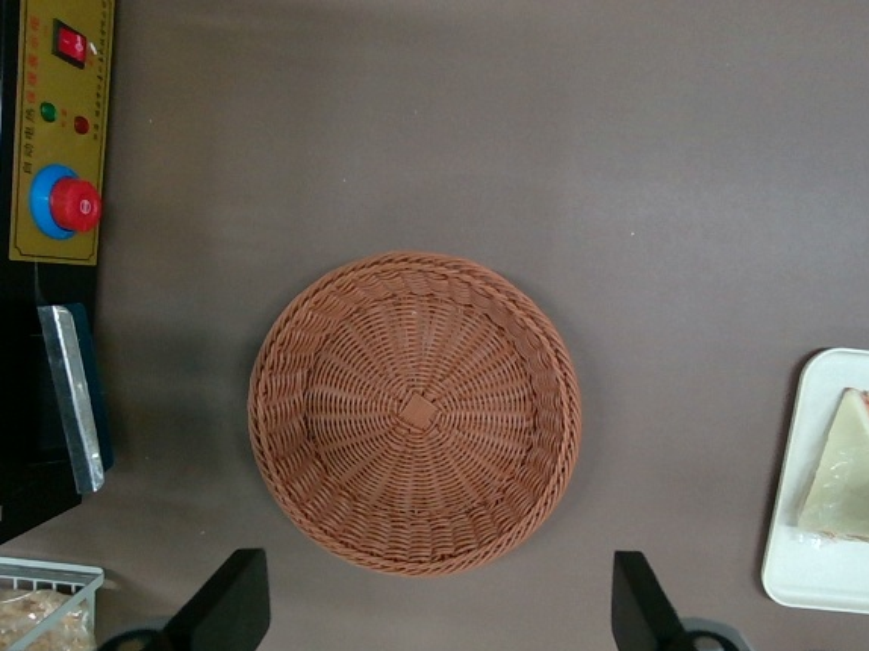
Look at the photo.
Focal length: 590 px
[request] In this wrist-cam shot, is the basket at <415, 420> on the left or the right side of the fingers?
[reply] For the basket at <415, 420>, it's left.
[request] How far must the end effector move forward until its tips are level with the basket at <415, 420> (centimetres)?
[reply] 39.2 cm in the pointing direction.
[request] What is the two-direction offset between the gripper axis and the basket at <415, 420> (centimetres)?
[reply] It's 5.5 cm to the left and 6.0 cm down.
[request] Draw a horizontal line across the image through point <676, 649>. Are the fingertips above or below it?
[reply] The fingertips appear above point <676, 649> in the image.
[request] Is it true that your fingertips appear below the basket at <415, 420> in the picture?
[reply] Yes.
